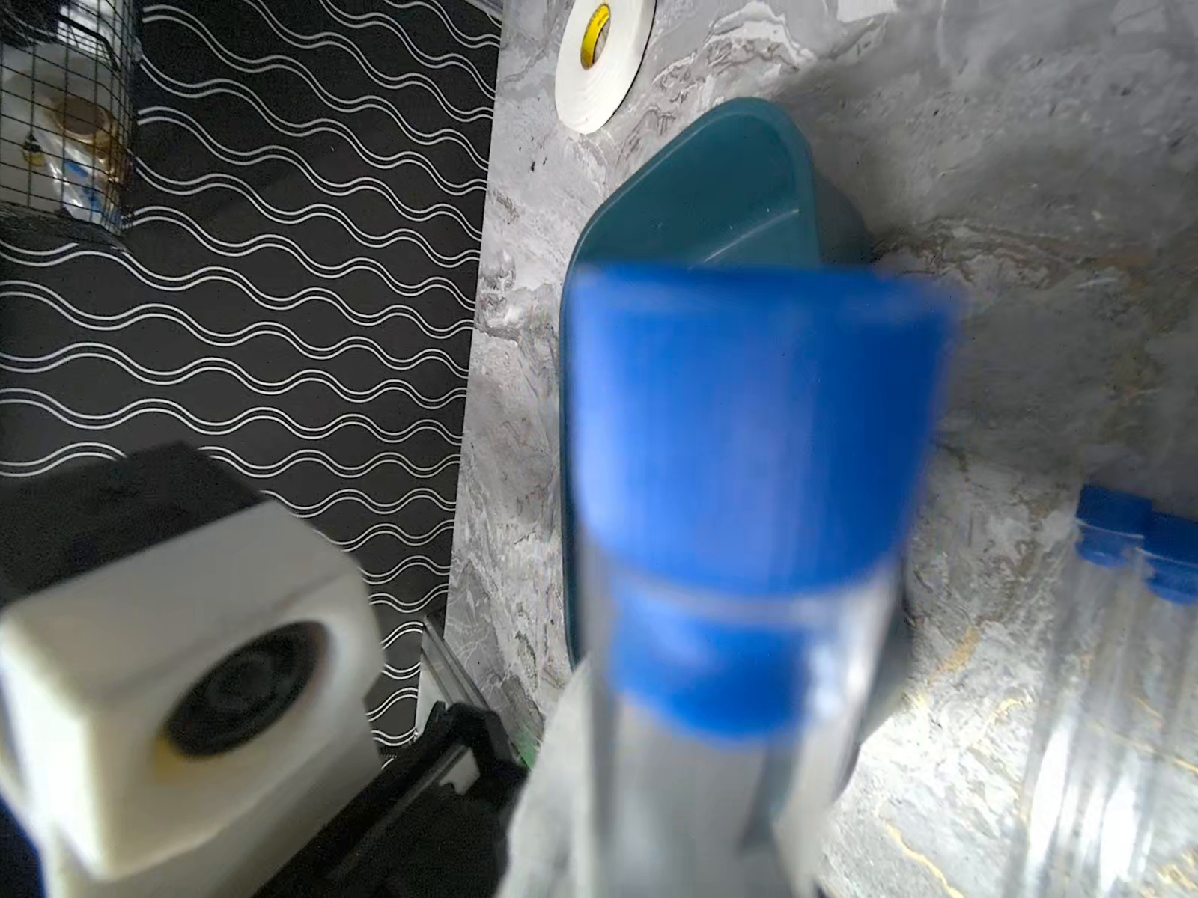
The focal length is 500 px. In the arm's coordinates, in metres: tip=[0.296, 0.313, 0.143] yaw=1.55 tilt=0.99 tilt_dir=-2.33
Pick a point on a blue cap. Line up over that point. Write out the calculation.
Blue cap: at (1187, 544)
Spot straight below the gripper: (952, 626)
Gap right in the image ≈ 0.064 m
Gap up in the image ≈ 0.030 m
Image right, in the arm's axes = (cos(yaw), sin(yaw)) = (cos(1.55), sin(1.55)) = (0.021, 1.000)
Image up, in the arm's axes = (-sin(yaw), cos(yaw)) = (-1.000, 0.021)
Move = gap right × image right + gap up × image up = 0.064 × (0.021, 1.000) + 0.030 × (-1.000, 0.021) = (-0.029, 0.065) m
Target = tip + move = (0.296, 0.313) + (-0.029, 0.065) = (0.267, 0.378) m
Distance to move = √((-0.029)² + 0.065²) = 0.071 m
Lined up to begin with (within 0.02 m)? 0.071 ≥ 0.02, so no
